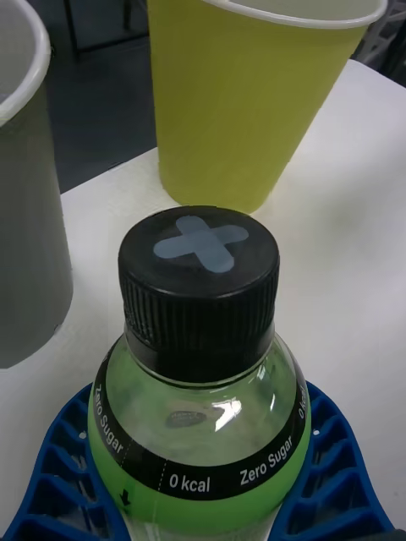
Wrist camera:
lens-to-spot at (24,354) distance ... 28.9 cm
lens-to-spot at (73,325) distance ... 31.9 cm
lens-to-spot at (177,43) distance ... 25.8 cm
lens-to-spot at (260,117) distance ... 29.2 cm
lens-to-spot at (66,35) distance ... 203.7 cm
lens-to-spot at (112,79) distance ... 182.8 cm
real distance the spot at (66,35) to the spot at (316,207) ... 231.8 cm
